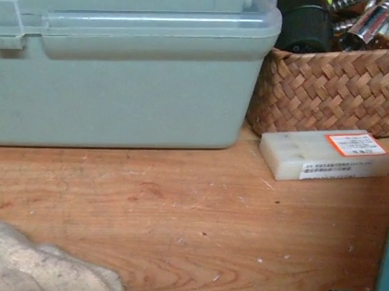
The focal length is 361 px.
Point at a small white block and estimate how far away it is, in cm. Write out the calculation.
Location: (322, 155)
Edge pixels: (263, 156), (387, 152)
Span in the image = sqrt((387 - 263)**2 + (156 - 152)**2) = 124 px
Real span ~ 10.2 cm
Depth = focal length * real span / span in the image = 361 * 10.2 / 124 = 29.7 cm
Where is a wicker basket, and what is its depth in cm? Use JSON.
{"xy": [336, 86], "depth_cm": 29.9}
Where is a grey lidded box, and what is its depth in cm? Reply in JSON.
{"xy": [59, 67], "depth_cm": 26.8}
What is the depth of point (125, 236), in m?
0.247
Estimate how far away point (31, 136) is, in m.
0.317
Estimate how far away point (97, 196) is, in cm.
28.0
